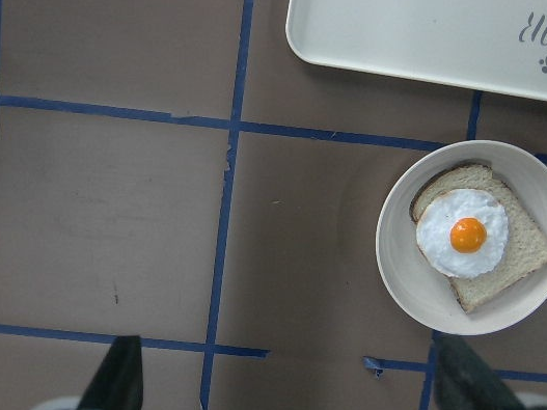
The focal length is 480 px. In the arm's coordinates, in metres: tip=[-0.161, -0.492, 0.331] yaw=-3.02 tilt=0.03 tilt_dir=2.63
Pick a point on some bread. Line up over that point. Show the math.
Bread: pixel (528, 251)
Where the gripper would land: (252, 191)
Gap right in the image ≈ 0.279 m
Gap up in the image ≈ -0.062 m
Image right, in the arm's axes = (cos(yaw), sin(yaw)) = (cos(-3.02), sin(-3.02)) = (-0.993, -0.121)
Image up, in the arm's axes = (-sin(yaw), cos(yaw)) = (0.121, -0.993)
Move = gap right × image right + gap up × image up = 0.279 × (-0.993, -0.121) + (-0.062) × (0.121, -0.993) = (-0.285, 0.028) m
Target = tip + move = (-0.161, -0.492) + (-0.285, 0.028) = (-0.446, -0.464) m
Length of the move = √((-0.285)² + 0.028²) = 0.286 m
Lined up before the move (within 0.02 m)? 0.286 ≥ 0.02, so no
